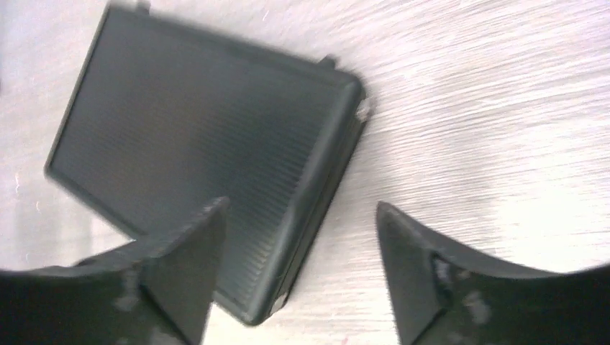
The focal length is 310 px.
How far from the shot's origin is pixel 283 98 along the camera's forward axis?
0.773ft

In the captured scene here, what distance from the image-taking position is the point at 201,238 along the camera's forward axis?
0.115 m

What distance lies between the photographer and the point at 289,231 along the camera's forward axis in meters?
0.228

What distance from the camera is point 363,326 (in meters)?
0.260

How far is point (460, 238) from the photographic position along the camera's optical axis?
9.43 inches

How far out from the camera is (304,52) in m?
0.304

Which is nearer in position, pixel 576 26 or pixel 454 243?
pixel 454 243

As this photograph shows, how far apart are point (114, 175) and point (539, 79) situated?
0.372 m

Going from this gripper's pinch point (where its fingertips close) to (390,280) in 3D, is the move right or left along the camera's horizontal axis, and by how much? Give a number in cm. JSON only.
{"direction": "right", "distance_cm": 3.7}

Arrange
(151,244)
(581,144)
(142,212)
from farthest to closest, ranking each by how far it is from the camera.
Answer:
(142,212), (581,144), (151,244)

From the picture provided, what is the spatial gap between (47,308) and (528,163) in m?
0.274

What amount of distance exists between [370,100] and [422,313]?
21.4 centimetres

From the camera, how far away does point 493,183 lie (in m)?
0.235

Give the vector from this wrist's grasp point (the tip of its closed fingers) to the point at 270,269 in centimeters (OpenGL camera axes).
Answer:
(-2.4, -5.5, -8.0)

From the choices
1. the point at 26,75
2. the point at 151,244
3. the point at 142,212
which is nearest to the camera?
the point at 151,244

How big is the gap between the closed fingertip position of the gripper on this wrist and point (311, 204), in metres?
0.082

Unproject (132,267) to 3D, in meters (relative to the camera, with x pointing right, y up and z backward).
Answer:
(-0.040, -0.022, -0.070)

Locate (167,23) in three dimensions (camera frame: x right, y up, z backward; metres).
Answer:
(-0.130, 0.141, -0.288)

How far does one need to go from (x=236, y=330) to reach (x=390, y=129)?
0.791ft

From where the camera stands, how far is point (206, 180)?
25.6 cm

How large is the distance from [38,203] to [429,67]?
1.740 feet

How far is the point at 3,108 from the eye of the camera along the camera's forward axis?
19.34 inches

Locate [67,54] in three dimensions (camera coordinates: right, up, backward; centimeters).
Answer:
(-34.6, 17.1, -44.4)

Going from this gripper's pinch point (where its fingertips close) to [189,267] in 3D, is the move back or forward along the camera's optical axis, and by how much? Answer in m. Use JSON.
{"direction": "back", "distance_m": 0.046}

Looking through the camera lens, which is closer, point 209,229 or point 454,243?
point 454,243

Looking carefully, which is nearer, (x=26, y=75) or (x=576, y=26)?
(x=576, y=26)

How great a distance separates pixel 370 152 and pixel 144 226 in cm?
21.1
